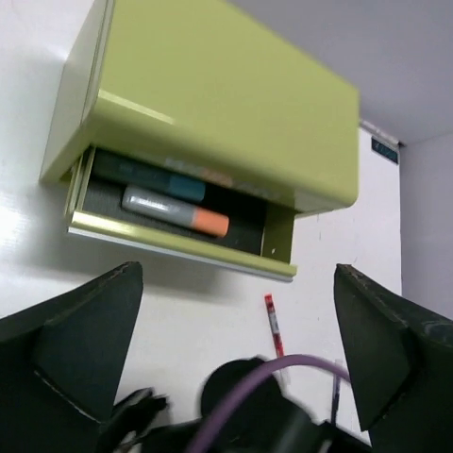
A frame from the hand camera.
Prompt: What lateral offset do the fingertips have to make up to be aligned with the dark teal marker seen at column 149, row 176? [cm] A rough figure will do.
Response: left by 10

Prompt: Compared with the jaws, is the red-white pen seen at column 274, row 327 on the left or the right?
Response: right

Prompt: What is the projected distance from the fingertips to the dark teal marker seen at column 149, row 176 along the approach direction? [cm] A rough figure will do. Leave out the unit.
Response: 19

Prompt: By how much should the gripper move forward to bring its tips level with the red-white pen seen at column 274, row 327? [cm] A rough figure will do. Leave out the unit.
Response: 16

